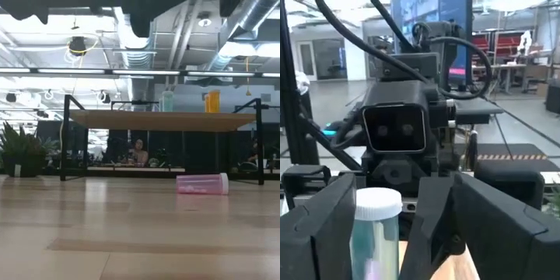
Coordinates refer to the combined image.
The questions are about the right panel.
[INFO] range to the spot at (x=522, y=99): 570cm.
[INFO] Euclidean distance the bottle at (x=378, y=225) to the spot at (x=520, y=118): 469cm.
[INFO] the spot at (x=426, y=229) depth (from camera): 14cm.
[INFO] farther of the bottle at (x=378, y=225) and the spot at (x=542, y=131): The spot at (x=542, y=131).
